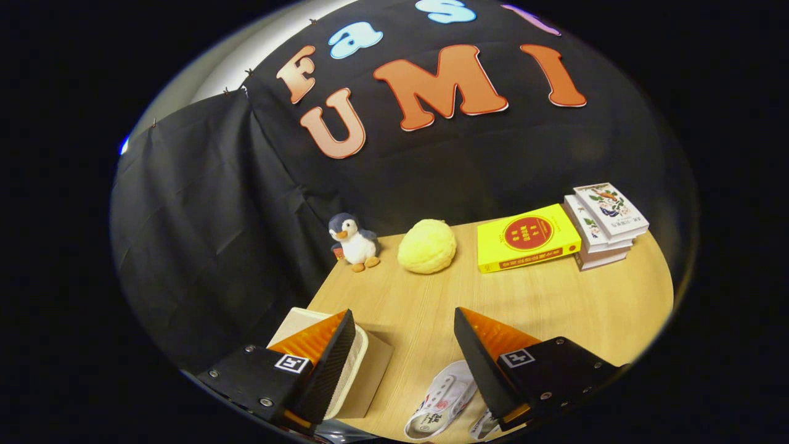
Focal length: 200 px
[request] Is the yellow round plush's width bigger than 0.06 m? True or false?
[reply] True.
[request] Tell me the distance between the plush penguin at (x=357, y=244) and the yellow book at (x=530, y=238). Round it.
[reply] About 0.52 m.
